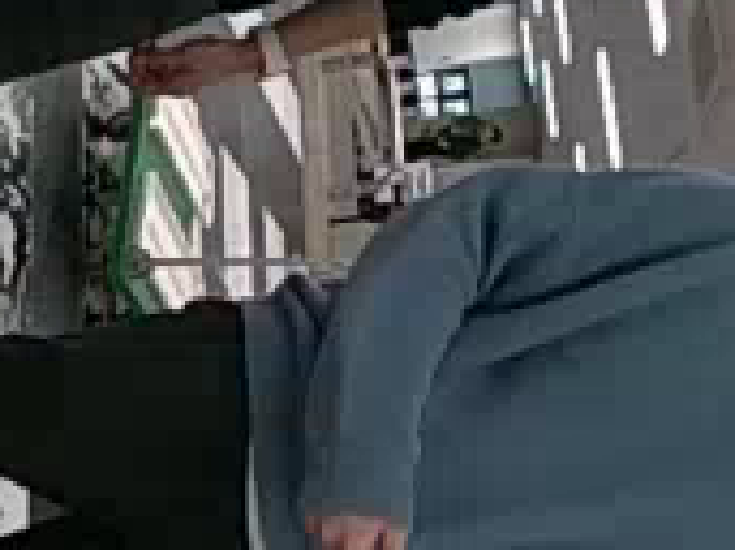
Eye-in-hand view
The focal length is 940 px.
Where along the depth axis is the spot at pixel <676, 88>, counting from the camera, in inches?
255.2 in
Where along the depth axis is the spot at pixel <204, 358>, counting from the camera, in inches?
36.6 in
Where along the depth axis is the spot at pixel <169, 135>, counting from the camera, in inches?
120.1 in
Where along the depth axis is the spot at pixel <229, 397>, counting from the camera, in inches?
35.9 in
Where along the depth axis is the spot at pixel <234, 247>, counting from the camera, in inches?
182.8 in
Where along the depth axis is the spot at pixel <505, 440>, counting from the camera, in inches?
35.0 in
